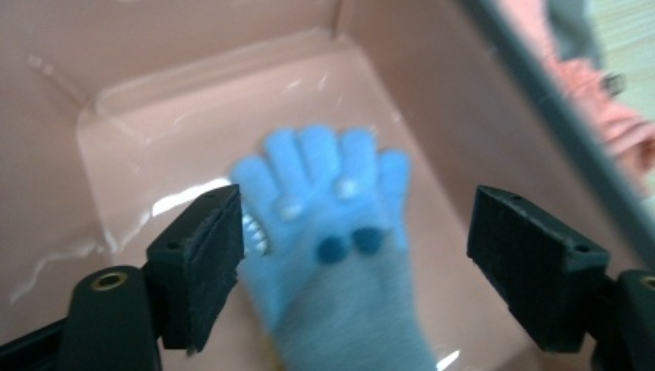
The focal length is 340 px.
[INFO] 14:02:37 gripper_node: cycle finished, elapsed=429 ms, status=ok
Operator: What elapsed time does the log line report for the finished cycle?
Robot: 429 ms
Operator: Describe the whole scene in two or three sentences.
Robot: A blue glove lies in a pinkish-brown bin, with two black gripper fingers reaching in from either side. Outside the bin, at the upper right, some pink and grey fabric rests on a light surface. The picture is rather blurry.
Operator: Depth reading at the bin floor seen at (x=139, y=139)? Use a full sentence.
Robot: The camera depth at the bin floor seen at (x=139, y=139) is 7.4 in.
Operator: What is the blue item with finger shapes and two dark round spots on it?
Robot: A glove
Operator: What's the distance between point (x=570, y=200) and the bin floor seen at (x=139, y=139)? Reply in plain English.
Robot: Straight-line distance, point (x=570, y=200) to the bin floor seen at (x=139, y=139): 8.3 in.
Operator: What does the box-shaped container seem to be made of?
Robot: Smooth, shiny plastic
Operator: How distant is point (x=365, y=138) from point (x=312, y=156)? Use a full sentence.
Robot: The segment joining point (x=312, y=156) and point (x=365, y=138) has a length of 1.3 in.
